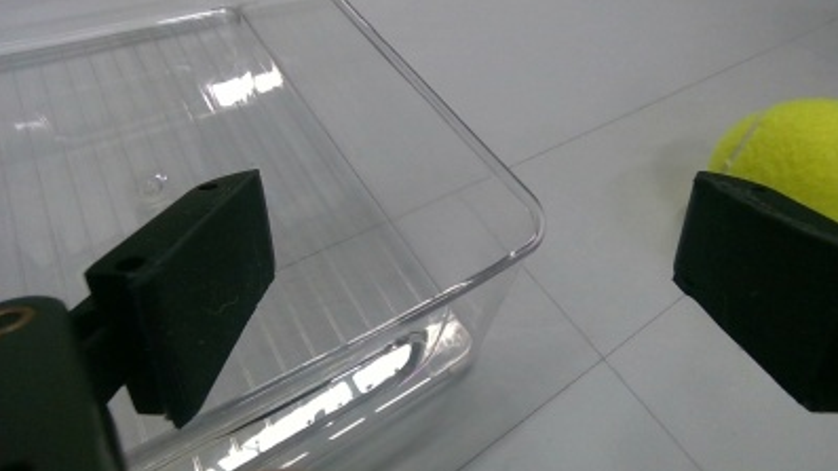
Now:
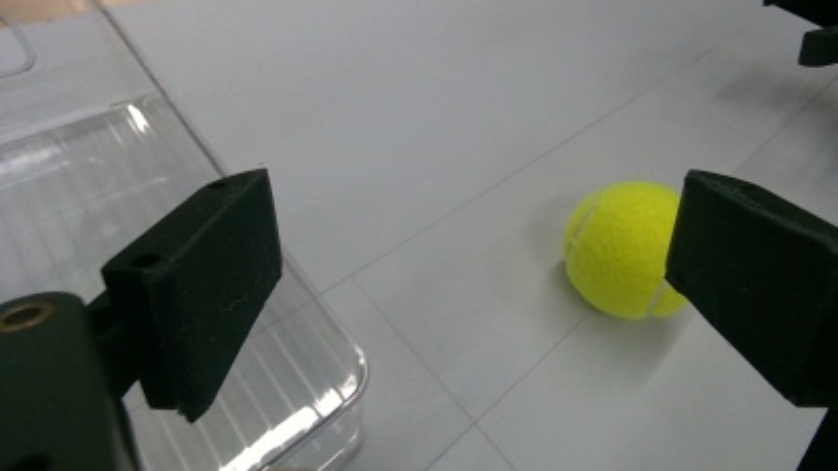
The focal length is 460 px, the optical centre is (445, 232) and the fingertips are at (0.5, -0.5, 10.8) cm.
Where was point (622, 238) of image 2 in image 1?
[805, 151]
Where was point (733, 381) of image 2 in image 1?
out of view
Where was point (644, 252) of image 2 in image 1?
[836, 168]
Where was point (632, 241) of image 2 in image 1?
[819, 155]
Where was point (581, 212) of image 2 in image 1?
[739, 131]
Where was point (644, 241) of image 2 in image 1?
[837, 155]
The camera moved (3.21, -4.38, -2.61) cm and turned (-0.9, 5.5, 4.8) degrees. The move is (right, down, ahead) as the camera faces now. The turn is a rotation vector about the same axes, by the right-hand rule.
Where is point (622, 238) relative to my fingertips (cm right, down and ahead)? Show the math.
In image 1: (805, 151)
Lens distortion: small
Corrected for the turn = (805, 151) rotated by (0.9, -5.5, -4.8) degrees = (732, 123)
Shift in y = 123 − 238 = -115 px
Pixels from centre = 123 − 232 = -109 px
Depth = (focal length × move down − pixels from centre × move ahead) / shift = (460 × (-4.38) − (-109) × (-2.61)) / (-115) = (-2014.8 − 284.49) / (-115) = -2299.29 / (-115) = 20.0 cm
Right of the camera = (x − centre x) × depth / focal length = (622 − 445) × 20.0 / 460 = 7.7 cm
Down from the camera = (y − centre y) × depth / focal length = (238 − 232) × 20.0 / 460 = 0.3 cm
From the fingertips = (right, down, depth) − fingertips = (7.7, 0.3, 20.0) − (0.5, -0.5, 10.8) = (7.2, 0.8, 9.2) cm
Between the fingers? no
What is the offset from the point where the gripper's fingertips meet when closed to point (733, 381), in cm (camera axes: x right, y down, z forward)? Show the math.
In image 1: out of view, so can't triangulate
Estimated depth ≈ 22.9 cm
Right of the camera ≈ 14.5 cm
Down from the camera ≈ 7.5 cm
From the fingertips = (right, down, depth) − fingertips = (14.5, 7.5, 22.9) − (0.5, -0.5, 10.8) = (14.0, 8.0, 12.1) cm
Between the fingers? no
